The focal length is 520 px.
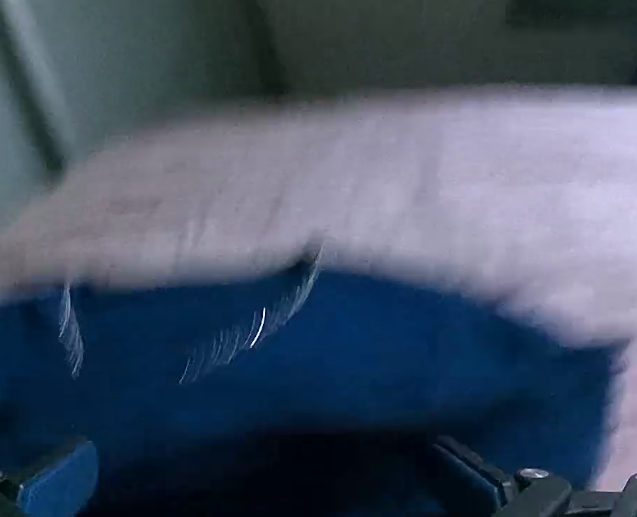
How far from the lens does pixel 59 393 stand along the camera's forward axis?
0.264 meters

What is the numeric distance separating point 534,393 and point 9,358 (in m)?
0.316

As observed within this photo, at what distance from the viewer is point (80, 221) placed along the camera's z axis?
0.541m

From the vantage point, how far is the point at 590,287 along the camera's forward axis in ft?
0.860

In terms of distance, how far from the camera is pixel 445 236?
0.341 m

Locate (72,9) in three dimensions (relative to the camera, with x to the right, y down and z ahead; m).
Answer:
(-0.523, -0.570, 0.987)

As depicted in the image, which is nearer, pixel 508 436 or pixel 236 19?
pixel 508 436

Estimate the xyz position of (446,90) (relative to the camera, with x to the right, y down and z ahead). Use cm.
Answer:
(36.7, -47.9, 142.0)

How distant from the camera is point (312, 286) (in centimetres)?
31.0

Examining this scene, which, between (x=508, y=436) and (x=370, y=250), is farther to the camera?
(x=370, y=250)

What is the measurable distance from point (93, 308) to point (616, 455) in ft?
1.083

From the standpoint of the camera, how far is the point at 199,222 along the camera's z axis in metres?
0.454

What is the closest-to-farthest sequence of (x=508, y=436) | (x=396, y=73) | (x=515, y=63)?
(x=508, y=436)
(x=515, y=63)
(x=396, y=73)

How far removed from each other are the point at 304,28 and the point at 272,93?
25.5cm

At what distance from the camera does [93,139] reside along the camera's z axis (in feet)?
3.530

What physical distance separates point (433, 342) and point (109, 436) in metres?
0.157

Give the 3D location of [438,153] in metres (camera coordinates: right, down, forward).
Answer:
(0.112, -0.098, 0.475)

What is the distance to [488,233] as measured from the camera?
0.334 metres

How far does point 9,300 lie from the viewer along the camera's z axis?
37.4cm

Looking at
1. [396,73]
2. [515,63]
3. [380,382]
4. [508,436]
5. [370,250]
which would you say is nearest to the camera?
[508,436]

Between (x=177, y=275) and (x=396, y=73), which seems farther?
(x=396, y=73)

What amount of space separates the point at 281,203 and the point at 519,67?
3.670 ft

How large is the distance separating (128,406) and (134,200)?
352 mm
